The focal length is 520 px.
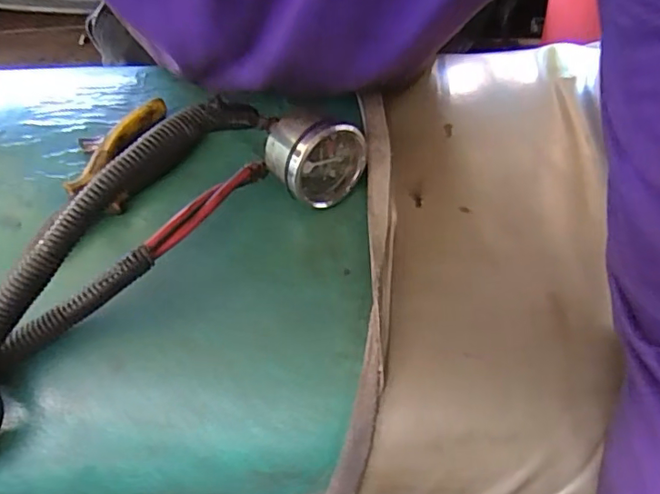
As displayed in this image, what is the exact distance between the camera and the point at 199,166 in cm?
34.1

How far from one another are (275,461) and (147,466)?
6.0 cm

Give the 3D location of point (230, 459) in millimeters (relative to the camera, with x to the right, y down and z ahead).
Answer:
(-47, 102, 249)

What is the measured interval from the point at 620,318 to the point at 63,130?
0.375 meters

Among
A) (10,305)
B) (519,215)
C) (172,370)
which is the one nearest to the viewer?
(10,305)

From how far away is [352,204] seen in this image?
12.99 inches

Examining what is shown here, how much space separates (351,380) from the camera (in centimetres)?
25.9

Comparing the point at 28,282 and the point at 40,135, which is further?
the point at 40,135

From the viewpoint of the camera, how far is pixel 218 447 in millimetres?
246

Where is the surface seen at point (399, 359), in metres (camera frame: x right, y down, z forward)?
(0.035, 0.056, 0.262)

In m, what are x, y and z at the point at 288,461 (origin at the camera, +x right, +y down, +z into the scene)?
(-0.020, 0.104, 0.253)

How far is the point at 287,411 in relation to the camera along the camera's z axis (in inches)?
9.90

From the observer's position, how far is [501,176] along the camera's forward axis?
0.334m

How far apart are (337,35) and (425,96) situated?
15.6 cm

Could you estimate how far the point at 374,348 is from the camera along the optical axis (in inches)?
10.38

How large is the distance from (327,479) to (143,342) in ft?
0.376

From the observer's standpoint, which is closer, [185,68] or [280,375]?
[280,375]

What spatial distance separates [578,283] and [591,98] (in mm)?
159

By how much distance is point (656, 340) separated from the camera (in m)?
0.212

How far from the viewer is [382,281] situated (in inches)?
11.21

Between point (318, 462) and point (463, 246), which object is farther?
point (463, 246)

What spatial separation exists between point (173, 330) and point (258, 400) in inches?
2.28

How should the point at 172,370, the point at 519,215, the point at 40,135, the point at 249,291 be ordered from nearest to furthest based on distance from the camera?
the point at 172,370
the point at 249,291
the point at 519,215
the point at 40,135
